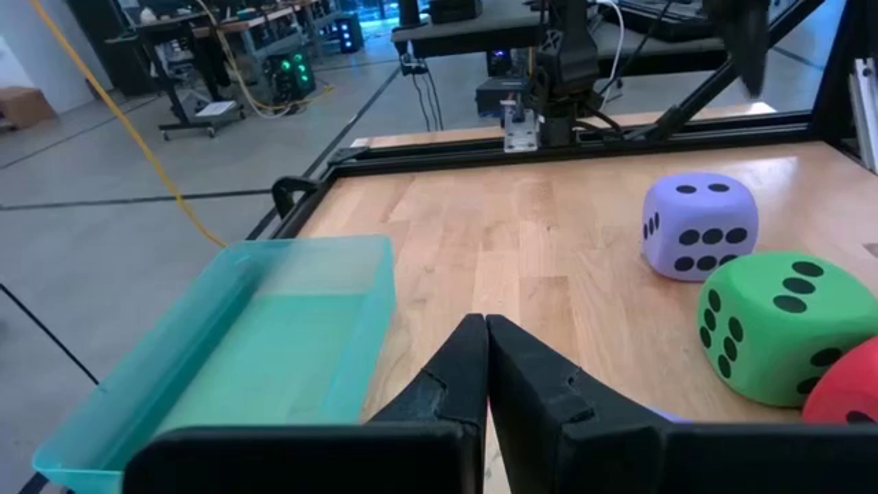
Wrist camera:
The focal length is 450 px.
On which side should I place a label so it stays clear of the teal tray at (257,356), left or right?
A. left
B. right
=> B
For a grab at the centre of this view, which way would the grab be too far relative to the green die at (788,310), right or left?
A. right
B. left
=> B
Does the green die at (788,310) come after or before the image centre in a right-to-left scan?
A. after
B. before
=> B
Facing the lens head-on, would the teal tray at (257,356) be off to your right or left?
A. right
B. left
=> A
